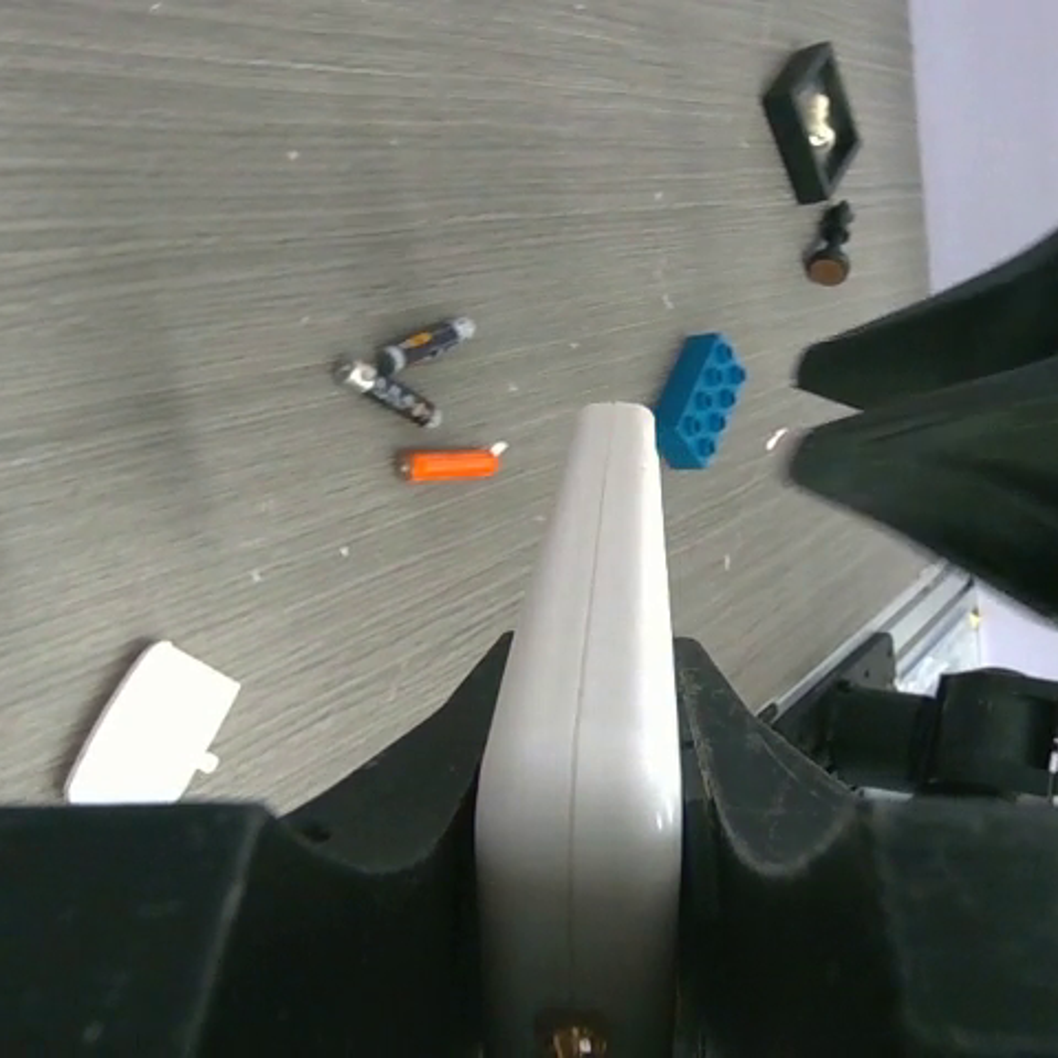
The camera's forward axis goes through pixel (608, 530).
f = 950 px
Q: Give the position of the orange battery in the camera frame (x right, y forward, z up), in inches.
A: (-2.3, 14.0, 1.0)
